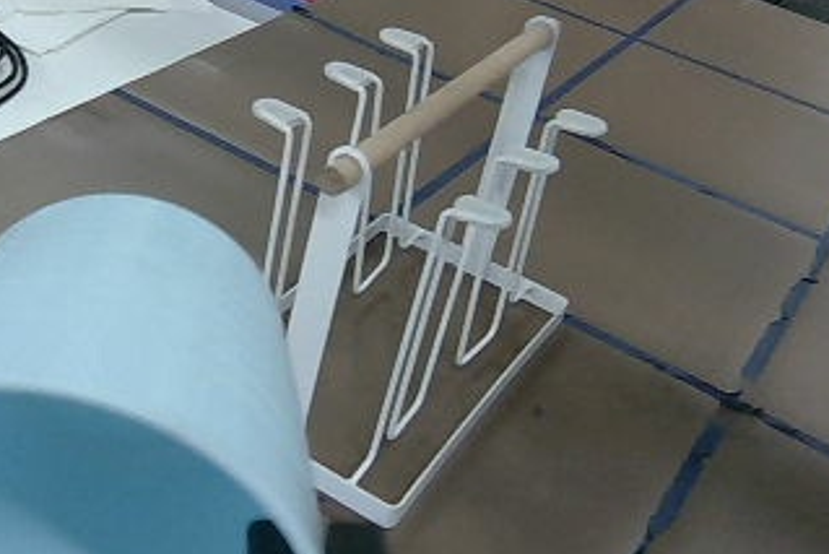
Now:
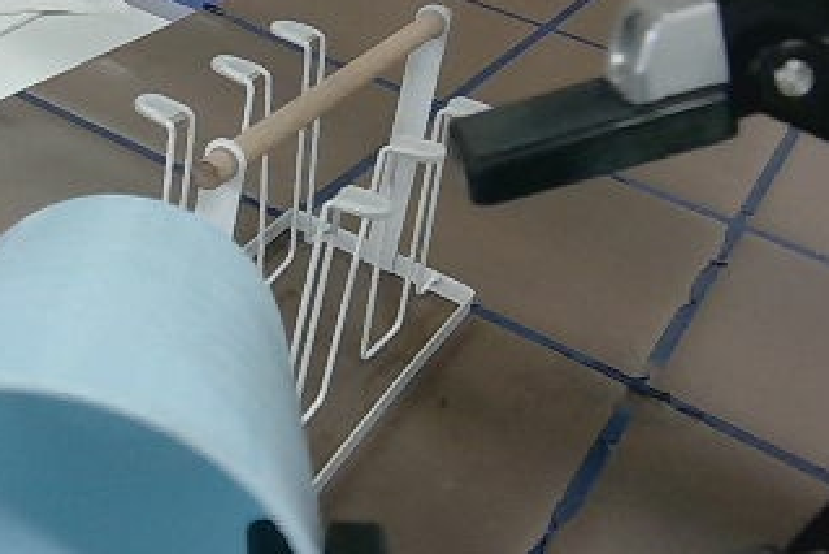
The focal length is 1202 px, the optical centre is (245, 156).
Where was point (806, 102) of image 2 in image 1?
moved
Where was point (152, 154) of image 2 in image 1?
[245, 155]
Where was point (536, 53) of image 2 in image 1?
[623, 63]
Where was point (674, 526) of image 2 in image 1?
[773, 544]
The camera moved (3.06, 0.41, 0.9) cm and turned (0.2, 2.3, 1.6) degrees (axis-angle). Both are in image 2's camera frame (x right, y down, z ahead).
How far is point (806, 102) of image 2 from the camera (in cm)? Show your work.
Match in image 1: it moved, so can't triangulate
Depth: about 18.6 cm
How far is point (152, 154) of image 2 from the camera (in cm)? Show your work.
Match in image 1: (245, 155)
Lens distortion: small
Corrected for the turn = (245, 155) rotated by (-0.2, -2.3, -1.6) degrees = (197, 160)
Parallax in x = 197 - 152 = 45 px
Pixels from centre = 197 - 245 = -48 px
Depth = (focal length * move right - pixels from centre * move ahead) / parallax = (1202 * 3.06 - (-48) * 0.9) / 45 = (3678.12 - (-43.2)) / 45 = 3721.32 / 45 = 82.7 cm
